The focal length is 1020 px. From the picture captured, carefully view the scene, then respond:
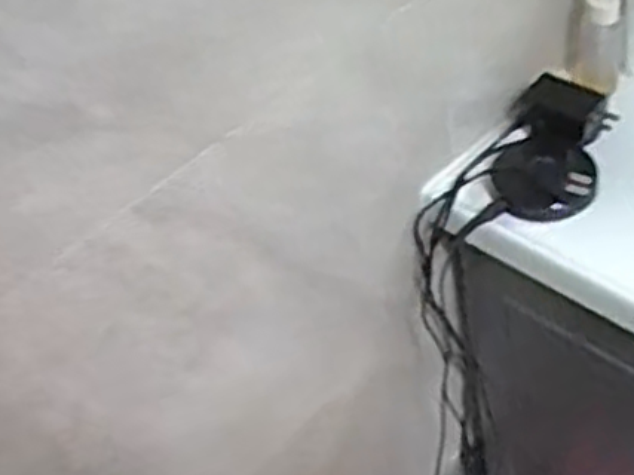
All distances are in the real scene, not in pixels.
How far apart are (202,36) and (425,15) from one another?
211 mm

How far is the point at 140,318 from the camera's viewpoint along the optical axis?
664mm

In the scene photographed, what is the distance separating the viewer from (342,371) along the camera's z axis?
84.8cm

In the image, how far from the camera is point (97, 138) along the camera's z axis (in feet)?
1.84

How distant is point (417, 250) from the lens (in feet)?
2.87

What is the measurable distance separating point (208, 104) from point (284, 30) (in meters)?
0.07

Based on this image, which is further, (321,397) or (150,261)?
(321,397)

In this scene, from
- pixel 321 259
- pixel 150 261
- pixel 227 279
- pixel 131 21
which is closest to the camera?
pixel 131 21

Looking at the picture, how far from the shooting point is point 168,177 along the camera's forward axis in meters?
0.62

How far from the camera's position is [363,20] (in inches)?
27.19

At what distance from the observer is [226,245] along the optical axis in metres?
0.70

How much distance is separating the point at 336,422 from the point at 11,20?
0.48 metres

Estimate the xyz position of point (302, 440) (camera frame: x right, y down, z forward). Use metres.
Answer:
(-0.011, 0.162, 0.826)

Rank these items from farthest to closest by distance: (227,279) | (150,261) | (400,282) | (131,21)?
(400,282) → (227,279) → (150,261) → (131,21)

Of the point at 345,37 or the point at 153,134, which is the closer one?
the point at 153,134

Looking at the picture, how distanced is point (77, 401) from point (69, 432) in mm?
20

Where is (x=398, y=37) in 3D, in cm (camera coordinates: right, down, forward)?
(5.9, -14.3, 72.4)

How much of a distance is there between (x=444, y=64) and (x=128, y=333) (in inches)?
12.30

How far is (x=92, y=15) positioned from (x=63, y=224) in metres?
0.14

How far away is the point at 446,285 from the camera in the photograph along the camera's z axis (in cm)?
85.4

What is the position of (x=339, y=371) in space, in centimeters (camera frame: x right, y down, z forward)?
(1.9, 11.1, 84.7)

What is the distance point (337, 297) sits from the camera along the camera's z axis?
826mm
